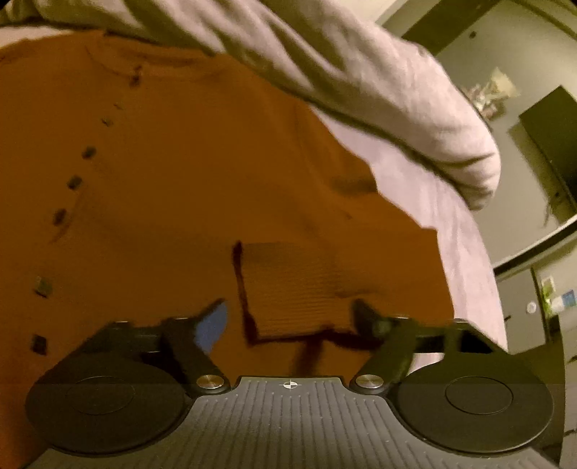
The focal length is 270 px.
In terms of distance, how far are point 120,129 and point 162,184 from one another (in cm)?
6.8

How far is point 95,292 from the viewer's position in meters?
0.116

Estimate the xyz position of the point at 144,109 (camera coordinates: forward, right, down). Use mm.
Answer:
(193, -128, -114)

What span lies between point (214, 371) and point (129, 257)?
0.104m

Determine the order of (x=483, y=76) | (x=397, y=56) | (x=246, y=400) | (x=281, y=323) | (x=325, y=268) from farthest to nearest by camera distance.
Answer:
(x=483, y=76), (x=397, y=56), (x=325, y=268), (x=281, y=323), (x=246, y=400)

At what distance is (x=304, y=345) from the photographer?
17.3cm

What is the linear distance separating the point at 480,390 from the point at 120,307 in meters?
0.158

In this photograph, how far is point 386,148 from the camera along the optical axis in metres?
0.402

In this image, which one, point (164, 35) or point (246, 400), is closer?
point (246, 400)

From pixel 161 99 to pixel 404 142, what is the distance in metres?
0.416

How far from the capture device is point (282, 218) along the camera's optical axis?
0.211 meters

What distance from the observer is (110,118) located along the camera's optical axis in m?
0.171

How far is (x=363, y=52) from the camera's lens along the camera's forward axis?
29.8cm

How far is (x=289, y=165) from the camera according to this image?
9.81 inches

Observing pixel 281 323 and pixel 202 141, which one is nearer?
pixel 281 323

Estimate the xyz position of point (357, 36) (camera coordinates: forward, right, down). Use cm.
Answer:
(28.3, 9.4, -27.6)

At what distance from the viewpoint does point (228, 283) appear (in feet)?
0.539

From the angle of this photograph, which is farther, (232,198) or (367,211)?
(367,211)

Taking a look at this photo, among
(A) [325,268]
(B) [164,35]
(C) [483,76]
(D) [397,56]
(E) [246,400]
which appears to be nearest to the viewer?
(E) [246,400]

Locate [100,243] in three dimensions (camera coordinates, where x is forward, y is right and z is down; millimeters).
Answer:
(129, -111, 3)

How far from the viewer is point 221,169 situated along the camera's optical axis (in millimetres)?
204

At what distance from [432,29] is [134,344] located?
156.89 inches

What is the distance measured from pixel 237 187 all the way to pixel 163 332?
140mm
